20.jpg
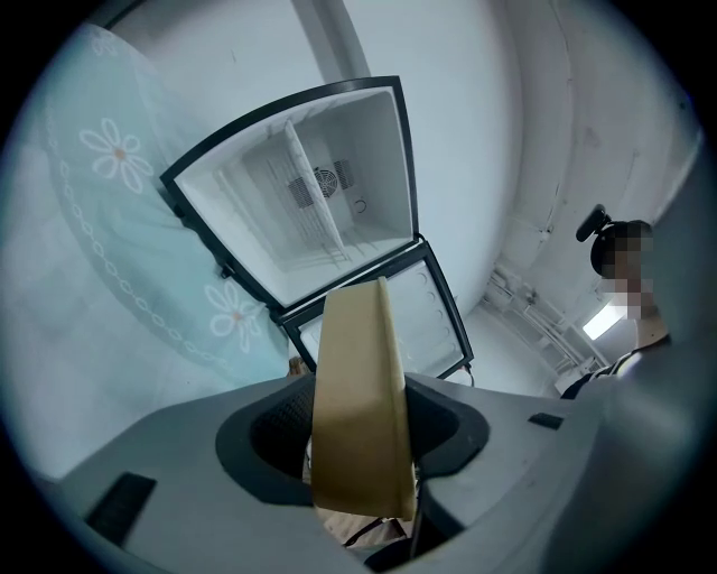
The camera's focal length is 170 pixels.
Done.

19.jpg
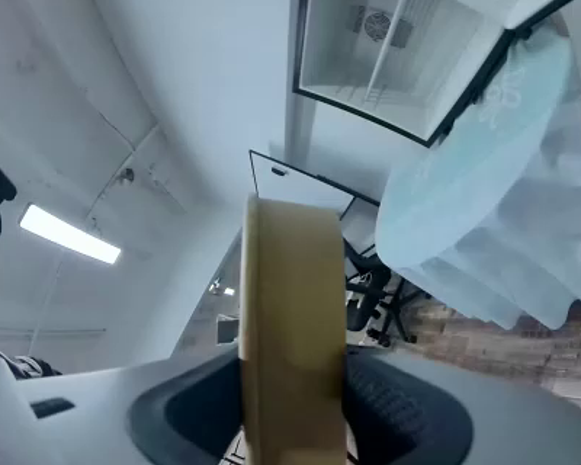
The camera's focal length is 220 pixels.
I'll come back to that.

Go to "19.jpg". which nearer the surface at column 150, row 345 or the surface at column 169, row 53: the surface at column 169, row 53
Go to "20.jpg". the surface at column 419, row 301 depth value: 0.46 m
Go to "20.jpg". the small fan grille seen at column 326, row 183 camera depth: 0.45 m
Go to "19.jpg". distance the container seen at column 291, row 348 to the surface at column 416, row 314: 1.69 m
